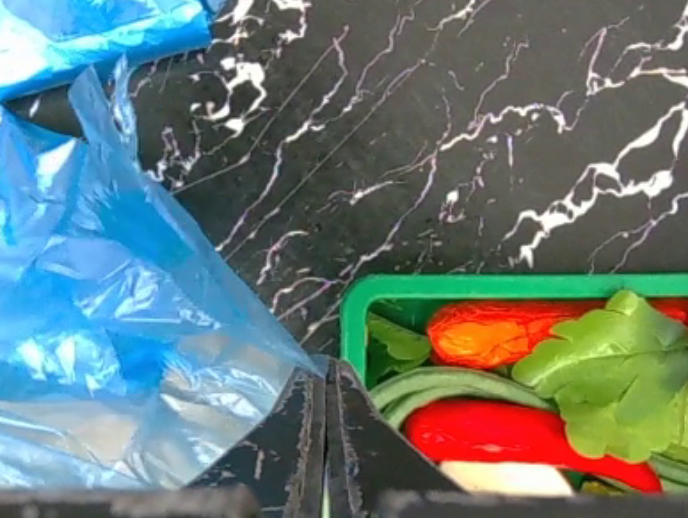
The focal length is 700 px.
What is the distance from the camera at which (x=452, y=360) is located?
14.23 inches

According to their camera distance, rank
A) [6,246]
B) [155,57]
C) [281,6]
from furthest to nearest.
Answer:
[281,6] > [155,57] > [6,246]

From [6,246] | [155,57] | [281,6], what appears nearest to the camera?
[6,246]

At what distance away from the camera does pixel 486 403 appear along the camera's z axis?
0.362 meters

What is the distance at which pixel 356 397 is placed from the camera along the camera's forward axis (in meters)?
0.117

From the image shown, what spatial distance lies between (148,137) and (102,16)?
0.067m

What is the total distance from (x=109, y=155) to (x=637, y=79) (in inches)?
12.31

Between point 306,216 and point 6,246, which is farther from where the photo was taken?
point 306,216

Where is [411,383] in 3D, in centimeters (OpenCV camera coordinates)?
(3.3, 6.1, 34.2)

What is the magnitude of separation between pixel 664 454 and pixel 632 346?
0.074 m

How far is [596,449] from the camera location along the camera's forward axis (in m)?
0.332

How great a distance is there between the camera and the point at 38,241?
0.346m

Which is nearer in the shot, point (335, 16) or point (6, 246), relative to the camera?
point (6, 246)

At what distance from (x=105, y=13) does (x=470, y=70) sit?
0.668 ft

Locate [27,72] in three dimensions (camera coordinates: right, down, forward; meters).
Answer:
(-0.158, -0.093, 0.348)

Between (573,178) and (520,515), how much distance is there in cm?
41.6

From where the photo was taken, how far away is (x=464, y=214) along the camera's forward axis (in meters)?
0.414

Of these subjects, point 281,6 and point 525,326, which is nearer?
point 525,326

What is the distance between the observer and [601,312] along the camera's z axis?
357 millimetres

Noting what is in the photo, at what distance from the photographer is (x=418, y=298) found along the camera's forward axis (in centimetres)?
37.6

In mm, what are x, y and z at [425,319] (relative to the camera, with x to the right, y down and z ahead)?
(45, 34, 385)

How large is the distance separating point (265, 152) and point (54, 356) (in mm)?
158

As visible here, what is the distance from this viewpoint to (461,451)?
350mm
